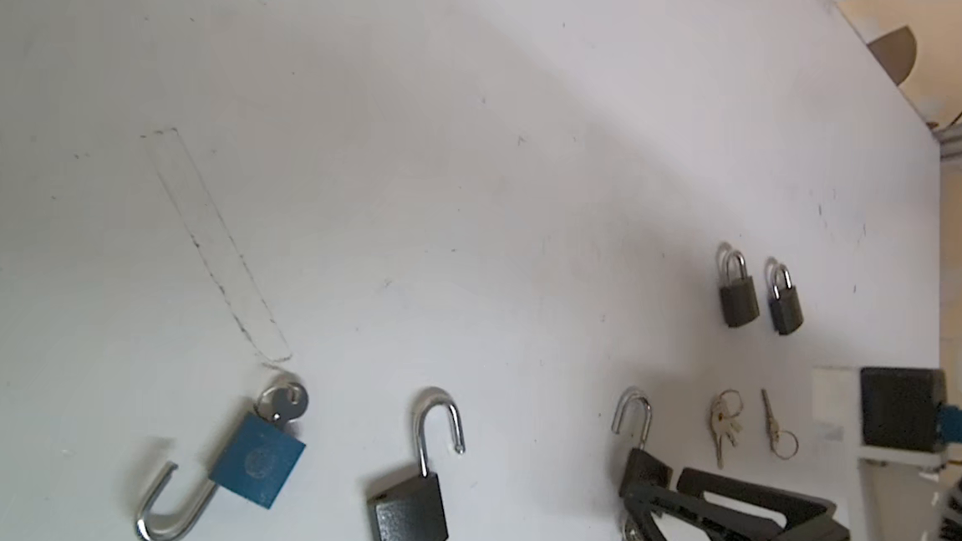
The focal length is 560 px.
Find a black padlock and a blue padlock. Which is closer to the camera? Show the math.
Black padlock: pixel (781, 294), depth ≈ 44.6 cm
Blue padlock: pixel (257, 461), depth ≈ 20.2 cm
Comparison: 20.2 < 44.6
Answer: blue padlock
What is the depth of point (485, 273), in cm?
28.2
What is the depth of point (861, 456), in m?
0.233
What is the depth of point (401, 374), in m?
0.250
